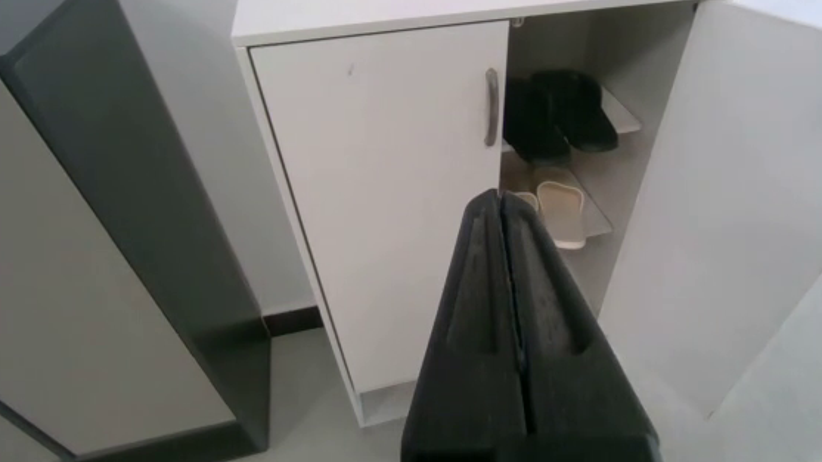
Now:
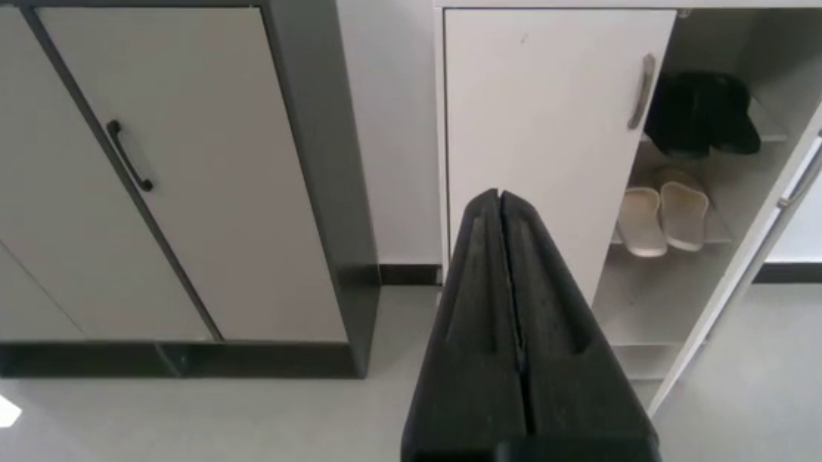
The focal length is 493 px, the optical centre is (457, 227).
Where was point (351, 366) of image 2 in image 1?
[247, 442]
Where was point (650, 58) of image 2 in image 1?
[492, 72]
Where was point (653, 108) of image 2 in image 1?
[507, 117]
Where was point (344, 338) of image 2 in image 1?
[229, 416]
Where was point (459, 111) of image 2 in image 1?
[296, 157]
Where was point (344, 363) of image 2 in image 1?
[235, 443]
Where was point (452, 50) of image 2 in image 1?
[269, 93]
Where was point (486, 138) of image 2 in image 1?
[334, 180]
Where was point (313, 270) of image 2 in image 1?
[169, 356]
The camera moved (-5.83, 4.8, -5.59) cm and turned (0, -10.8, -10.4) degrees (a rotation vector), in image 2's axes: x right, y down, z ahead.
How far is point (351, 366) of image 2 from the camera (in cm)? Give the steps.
In image 1: (247, 442)
Lens distortion: small
Corrected for the turn = (247, 442) rotated by (0, 10.8, 10.4) degrees = (317, 397)
Disparity in x = 317 - 351 = -34 px
Pixels from centre = 317 - 457 = -140 px
Depth = (focal length * move right - pixels from centre * move ahead) / disparity = (493 * (-5.83) - (-140) * (-5.59)) / (-34) = (-2874.19 - 782.6) / (-34) = -3656.79 / (-34) = 107.6 cm
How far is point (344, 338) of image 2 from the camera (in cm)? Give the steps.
In image 1: (229, 416)
Lens distortion: small
Corrected for the turn = (229, 416) rotated by (0, 10.8, 10.4) degrees = (306, 370)
Disparity in x = 306 - 344 = -38 px
Pixels from centre = 306 - 457 = -151 px
Depth = (focal length * move right - pixels from centre * move ahead) / disparity = (493 * (-5.83) - (-151) * (-5.59)) / (-38) = (-2874.19 - 844.09) / (-38) = -3718.28 / (-38) = 97.8 cm
